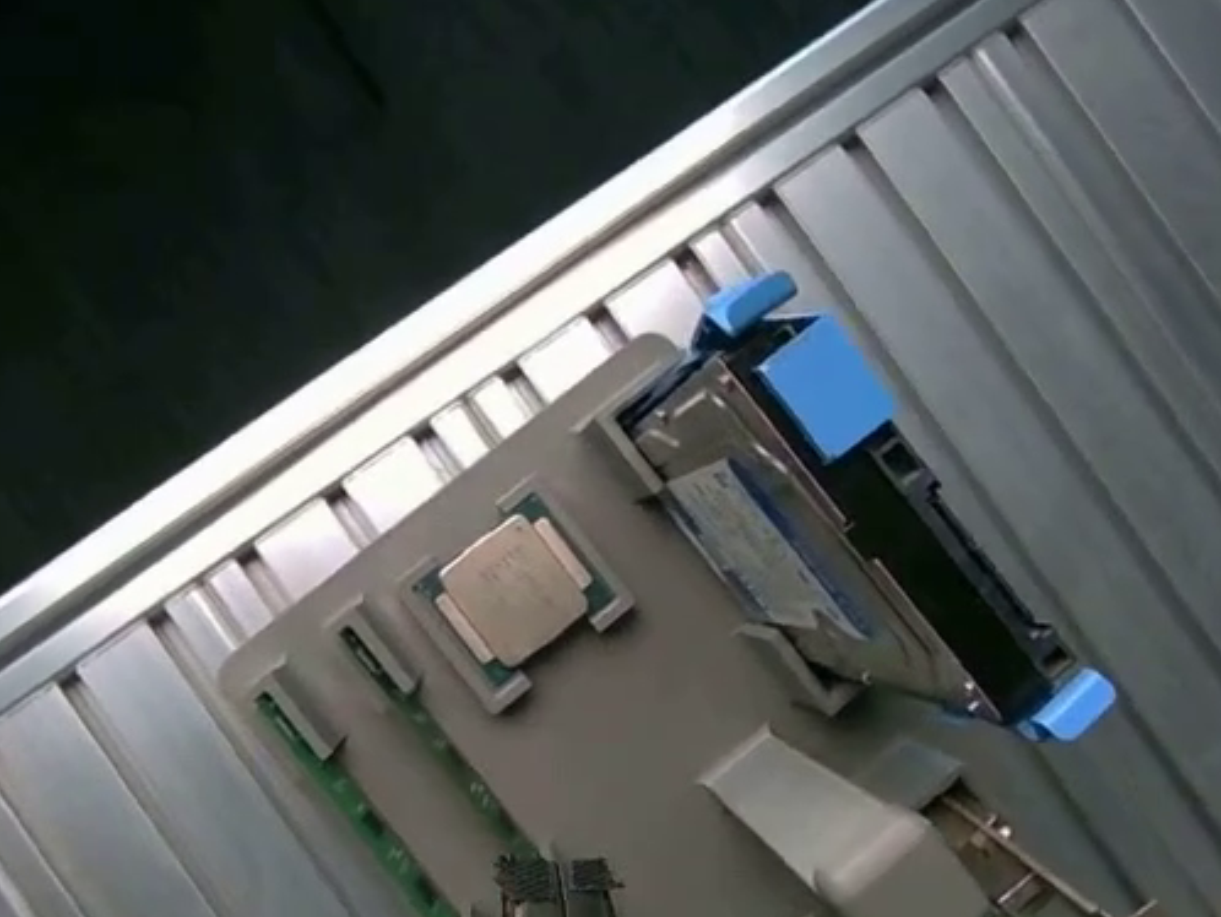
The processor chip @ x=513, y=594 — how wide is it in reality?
0.048 metres

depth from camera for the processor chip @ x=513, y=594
0.335 metres

